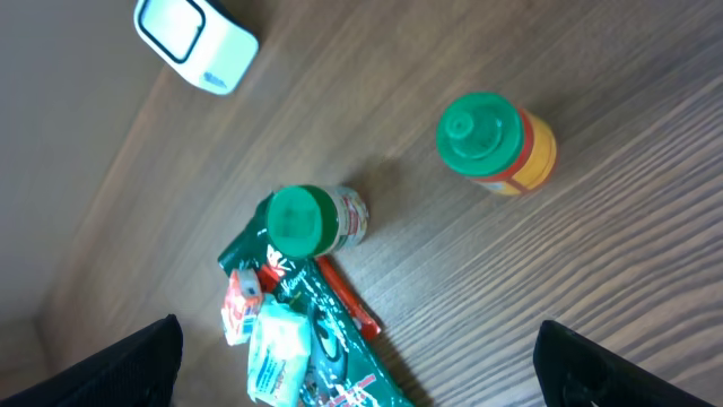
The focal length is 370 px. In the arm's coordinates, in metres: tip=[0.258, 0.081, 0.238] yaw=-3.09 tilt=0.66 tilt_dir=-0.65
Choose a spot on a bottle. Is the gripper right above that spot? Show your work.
Bottle: at (495, 141)
Going straight down, the gripper lands at: (509, 238)
Offset right in the image ≈ 0.012 m, ignoring height (the point only appears left of the landing spot because of the viewpoint)
Offset up in the image ≈ 0.063 m
Image right, in the arm's axes = (cos(yaw), sin(yaw)) = (cos(-3.09), sin(-3.09)) = (-0.999, -0.052)
Image up, in the arm's axes = (-sin(yaw), cos(yaw)) = (0.052, -0.999)
Move = offset right × image right + offset up × image up = 0.012 × (-0.999, -0.052) + 0.063 × (0.052, -0.999) = (-0.009, -0.064) m
Target = tip + move = (0.258, 0.081) + (-0.009, -0.064) = (0.249, 0.017) m
Distance to move = √((-0.009)² + (-0.064)²) = 0.065 m
Lined up (within 0.02 m)? 0.065 ≥ 0.02, so no
